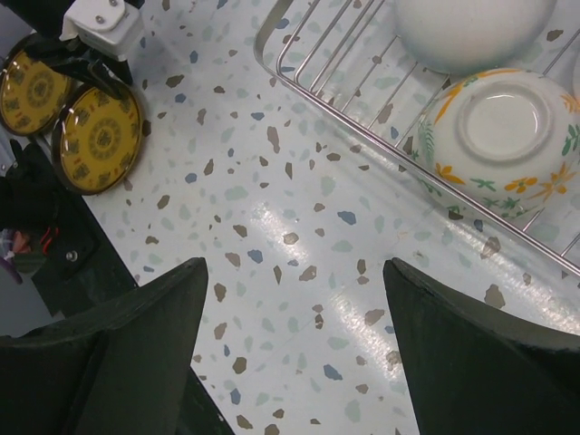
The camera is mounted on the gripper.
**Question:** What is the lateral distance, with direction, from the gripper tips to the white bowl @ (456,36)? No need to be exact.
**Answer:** 117 millimeters right

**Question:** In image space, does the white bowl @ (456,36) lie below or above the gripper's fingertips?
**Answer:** above

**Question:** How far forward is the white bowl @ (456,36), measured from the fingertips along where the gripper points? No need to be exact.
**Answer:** 187 millimeters

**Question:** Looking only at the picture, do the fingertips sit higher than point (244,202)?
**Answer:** no

